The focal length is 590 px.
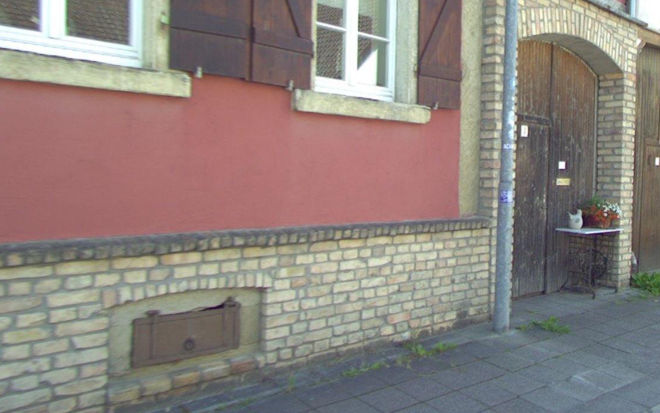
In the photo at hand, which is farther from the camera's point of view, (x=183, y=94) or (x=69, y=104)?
(x=183, y=94)

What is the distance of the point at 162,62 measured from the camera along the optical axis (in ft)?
11.8

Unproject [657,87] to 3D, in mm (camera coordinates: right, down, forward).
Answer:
(5018, -1748, 8436)

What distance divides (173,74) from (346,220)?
164cm

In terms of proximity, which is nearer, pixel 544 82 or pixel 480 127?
pixel 480 127

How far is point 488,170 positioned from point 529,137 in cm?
120

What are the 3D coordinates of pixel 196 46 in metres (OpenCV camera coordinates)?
(-0.79, -0.93, 3.63)

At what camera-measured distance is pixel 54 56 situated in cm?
344

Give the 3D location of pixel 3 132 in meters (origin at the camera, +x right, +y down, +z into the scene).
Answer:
(-1.60, -0.36, 3.15)

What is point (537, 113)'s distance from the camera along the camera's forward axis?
21.1ft

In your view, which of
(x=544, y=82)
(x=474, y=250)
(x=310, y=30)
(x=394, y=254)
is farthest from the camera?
(x=544, y=82)

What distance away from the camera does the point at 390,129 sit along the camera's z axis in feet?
15.5

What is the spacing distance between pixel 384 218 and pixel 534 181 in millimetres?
2591

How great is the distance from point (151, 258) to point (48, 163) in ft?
2.33

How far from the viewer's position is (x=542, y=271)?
6.64 m

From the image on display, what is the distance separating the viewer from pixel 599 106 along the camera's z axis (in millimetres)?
7258

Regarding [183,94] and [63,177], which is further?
[183,94]

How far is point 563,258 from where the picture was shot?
271 inches

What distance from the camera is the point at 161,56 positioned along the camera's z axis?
11.9 feet

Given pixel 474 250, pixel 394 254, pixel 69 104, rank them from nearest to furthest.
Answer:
pixel 69 104, pixel 394 254, pixel 474 250

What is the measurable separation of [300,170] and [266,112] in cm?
47

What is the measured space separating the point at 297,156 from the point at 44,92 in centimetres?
158

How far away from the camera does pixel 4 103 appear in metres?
3.14
